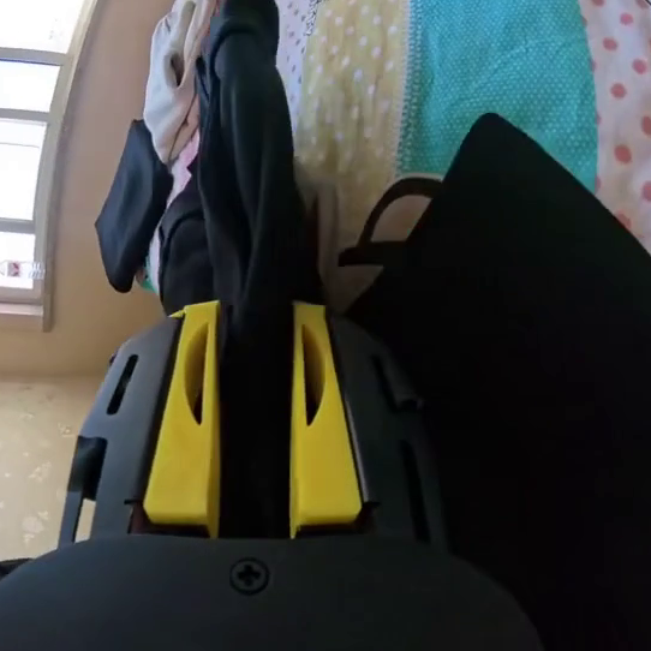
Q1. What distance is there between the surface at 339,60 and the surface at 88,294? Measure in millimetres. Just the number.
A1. 1494

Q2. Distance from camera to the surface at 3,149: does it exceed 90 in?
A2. No

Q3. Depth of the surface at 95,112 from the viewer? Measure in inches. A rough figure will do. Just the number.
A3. 40

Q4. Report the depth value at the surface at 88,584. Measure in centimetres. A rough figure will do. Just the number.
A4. 4

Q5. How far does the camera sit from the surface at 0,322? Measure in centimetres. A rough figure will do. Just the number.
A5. 102

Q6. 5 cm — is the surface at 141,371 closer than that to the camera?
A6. No

